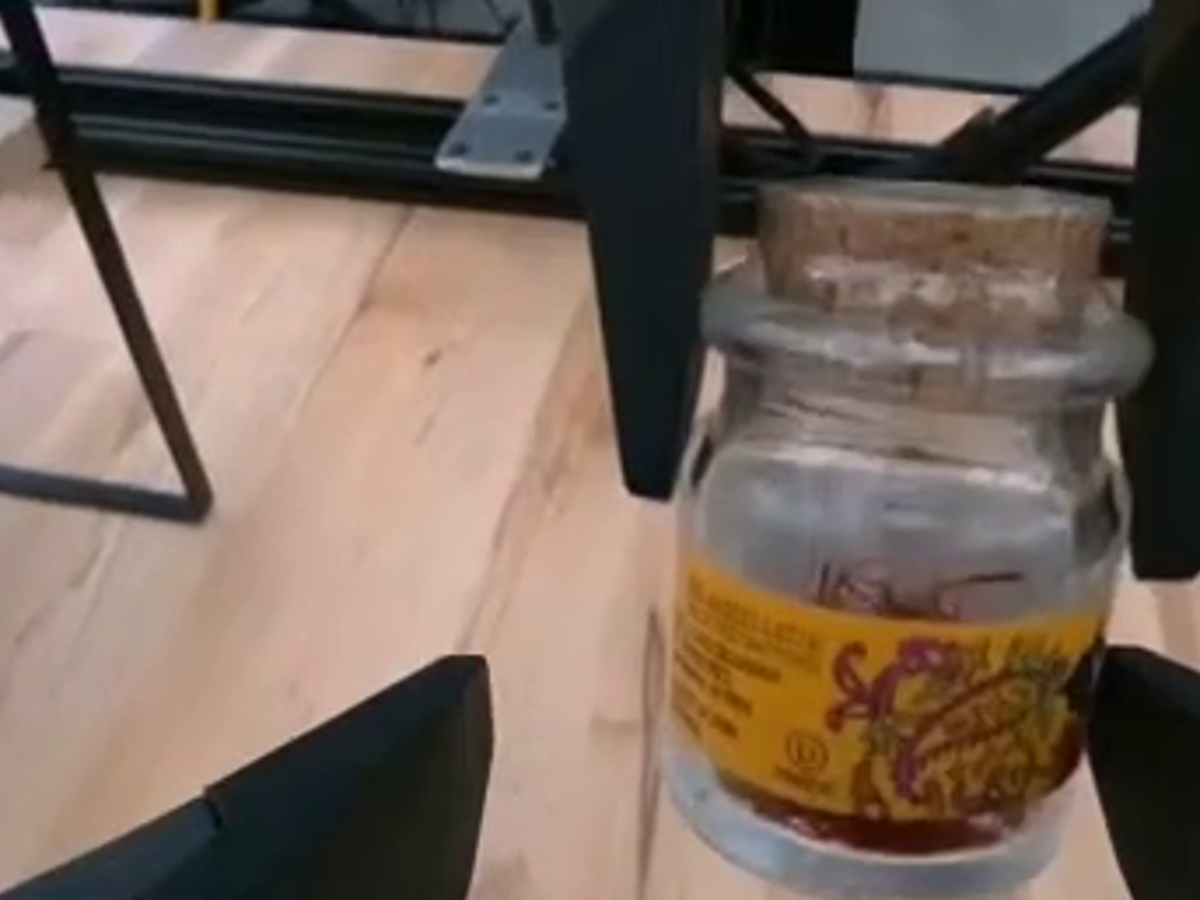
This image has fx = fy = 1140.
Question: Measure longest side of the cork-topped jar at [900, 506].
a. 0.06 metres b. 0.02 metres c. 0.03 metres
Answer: a

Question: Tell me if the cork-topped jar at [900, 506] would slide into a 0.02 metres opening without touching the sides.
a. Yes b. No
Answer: b

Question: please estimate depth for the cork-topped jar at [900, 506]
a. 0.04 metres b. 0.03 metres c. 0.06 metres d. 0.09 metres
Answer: d

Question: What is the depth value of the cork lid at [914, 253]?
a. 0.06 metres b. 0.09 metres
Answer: b

